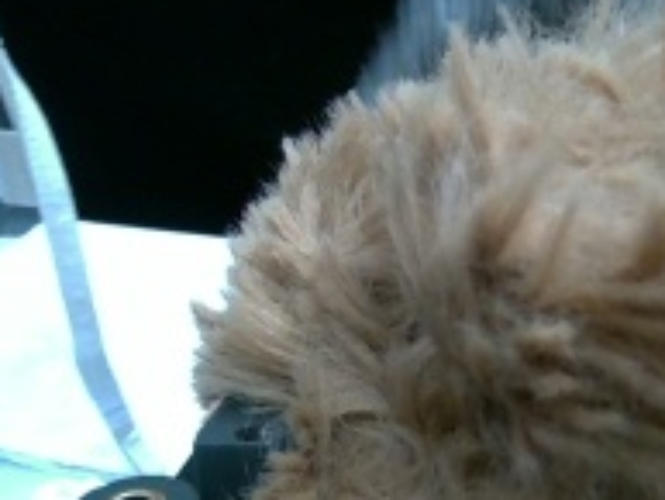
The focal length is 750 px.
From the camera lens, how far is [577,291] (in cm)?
6.2

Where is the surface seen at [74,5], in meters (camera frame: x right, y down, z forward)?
(-0.403, -0.391, 1.353)

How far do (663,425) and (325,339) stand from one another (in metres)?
0.037

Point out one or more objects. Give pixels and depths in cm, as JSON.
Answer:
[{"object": "brown fur", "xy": [618, 350], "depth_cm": 6.1}]

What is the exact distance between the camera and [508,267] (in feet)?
0.217

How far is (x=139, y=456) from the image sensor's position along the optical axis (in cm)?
34.4

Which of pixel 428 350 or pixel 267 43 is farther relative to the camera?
pixel 267 43

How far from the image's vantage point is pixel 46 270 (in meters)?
0.537

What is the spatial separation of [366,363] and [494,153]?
2.5 cm

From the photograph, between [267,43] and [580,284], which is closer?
[580,284]

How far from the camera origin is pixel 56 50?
142.3 cm

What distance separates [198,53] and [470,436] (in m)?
1.229

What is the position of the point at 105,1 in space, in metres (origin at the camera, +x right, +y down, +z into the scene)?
(-0.344, -0.386, 1.307)

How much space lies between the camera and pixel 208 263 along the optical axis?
54.1cm

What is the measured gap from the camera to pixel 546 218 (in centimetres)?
6.6

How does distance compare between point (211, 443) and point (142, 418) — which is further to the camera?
point (142, 418)

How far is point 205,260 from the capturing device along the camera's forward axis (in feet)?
1.787

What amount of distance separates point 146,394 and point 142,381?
0.013m
